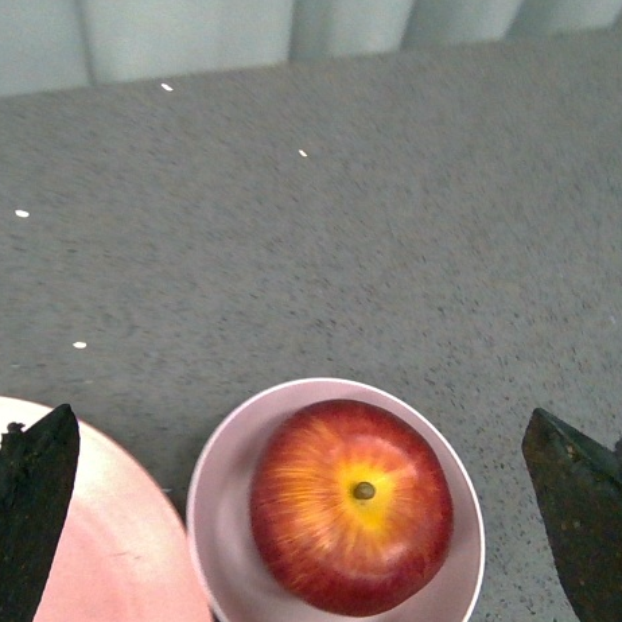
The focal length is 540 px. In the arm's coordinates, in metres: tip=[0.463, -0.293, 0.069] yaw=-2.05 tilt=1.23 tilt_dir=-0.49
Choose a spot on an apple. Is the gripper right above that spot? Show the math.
Apple: pixel (349, 494)
Where the gripper would land: (249, 609)
Error right in the image ≈ 0.033 m
Error up in the image ≈ 0.027 m
Image right, in the arm's axes = (cos(yaw), sin(yaw)) = (cos(-2.05), sin(-2.05)) = (-0.461, -0.887)
Image up, in the arm's axes = (-sin(yaw), cos(yaw)) = (0.887, -0.461)
Move = error right × image right + error up × image up = 0.033 × (-0.461, -0.887) + 0.027 × (0.887, -0.461) = (0.009, -0.042) m
Goal = tip + move = (0.463, -0.293) + (0.009, -0.042) = (0.472, -0.335) m
Length of the move = √(0.009² + (-0.042)²) = 0.043 m
Lined up (within 0.02 m)? 0.043 ≥ 0.02, so no
